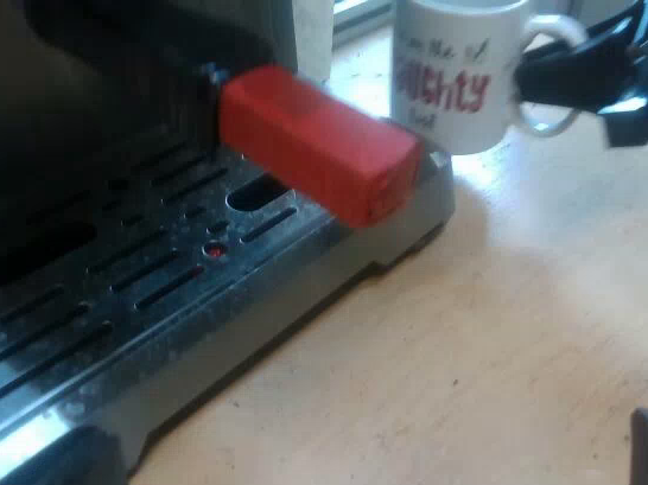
Quick one: tapping the red-ended holder handle to move it farther from the white mug. right or left side, as seen in the image?
[A] left
[B] right
Answer: B
If someone blew on the white mug from the side facing the middle of the photo, which way would it drift in the image, right or left?
[A] right
[B] left
Answer: A
If the white mug were put where the red-ended holder handle is and the red-ended holder handle where the white mug is, would the red-ended holder handle be moving toward the camera?
[A] yes
[B] no
Answer: B
Which thirds line could the drip tray located at (x=137, y=275) reach without crossing the centre of the frame: left or right?
[A] right
[B] left
Answer: B
To make 'the red-ended holder handle is ___ the camera than the white mug' false, which would you put in the blank, closer to or farther from?
[A] farther from
[B] closer to
Answer: A
